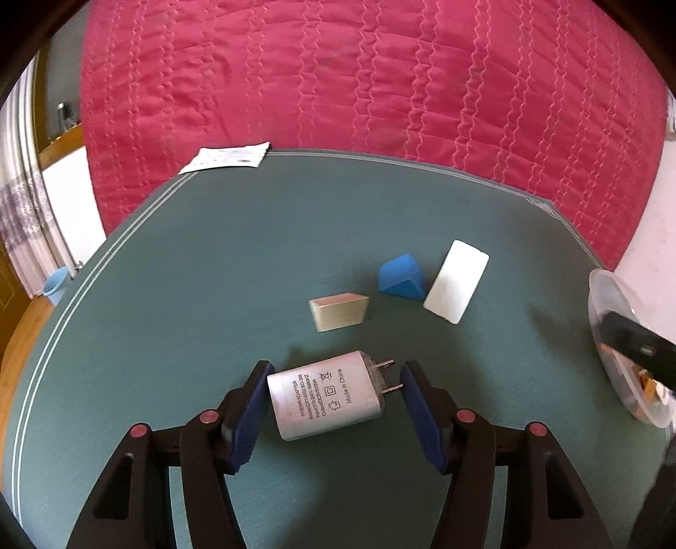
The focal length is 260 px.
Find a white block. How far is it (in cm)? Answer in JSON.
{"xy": [459, 277], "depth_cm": 17.8}
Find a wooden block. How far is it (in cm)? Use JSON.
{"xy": [343, 309], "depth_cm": 16.3}
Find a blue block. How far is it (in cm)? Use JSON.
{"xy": [400, 277], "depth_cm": 18.9}
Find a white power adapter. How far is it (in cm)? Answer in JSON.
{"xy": [334, 393], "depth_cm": 10.1}
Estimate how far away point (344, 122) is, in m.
0.394
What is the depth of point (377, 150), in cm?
42.6
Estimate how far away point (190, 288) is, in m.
0.187
